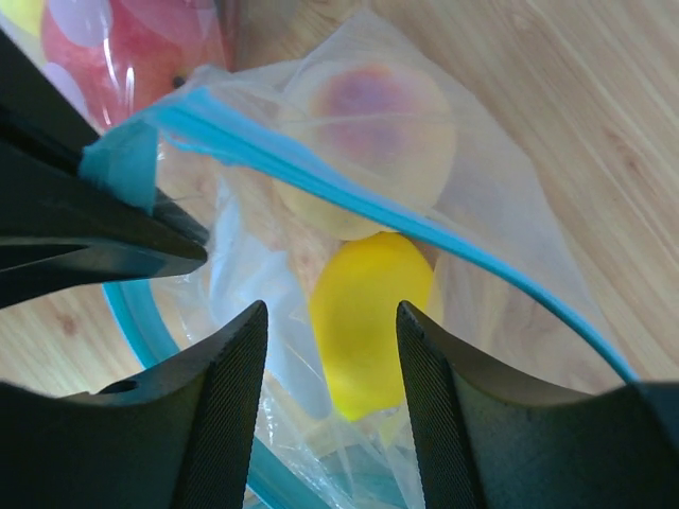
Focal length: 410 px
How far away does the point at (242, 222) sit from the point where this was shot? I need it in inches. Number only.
9.5
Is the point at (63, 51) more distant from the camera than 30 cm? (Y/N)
N.
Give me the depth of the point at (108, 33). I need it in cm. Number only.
14.7
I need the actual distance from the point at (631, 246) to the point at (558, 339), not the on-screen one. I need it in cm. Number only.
6.0
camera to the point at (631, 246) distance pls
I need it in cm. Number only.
20.4
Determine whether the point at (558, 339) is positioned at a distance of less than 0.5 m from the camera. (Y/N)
Y.
